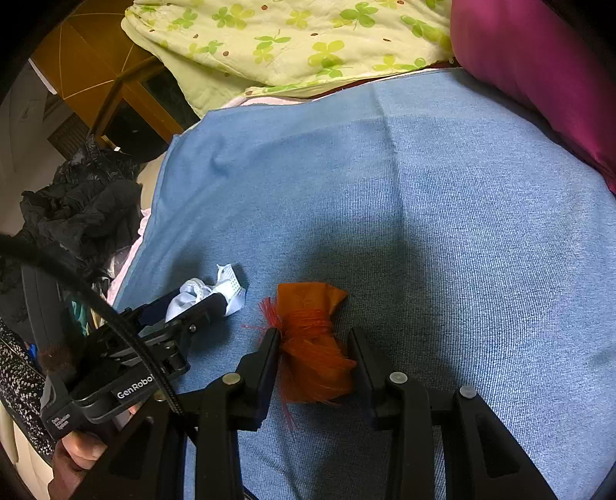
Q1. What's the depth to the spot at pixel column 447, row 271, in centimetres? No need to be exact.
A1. 11 centimeters

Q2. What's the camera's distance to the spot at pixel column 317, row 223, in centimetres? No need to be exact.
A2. 18 centimeters

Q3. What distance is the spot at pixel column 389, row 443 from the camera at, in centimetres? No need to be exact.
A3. 8 centimeters

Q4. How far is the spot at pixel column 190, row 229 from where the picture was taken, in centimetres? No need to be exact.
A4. 30 centimeters

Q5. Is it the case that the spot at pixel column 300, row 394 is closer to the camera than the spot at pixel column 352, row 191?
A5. yep

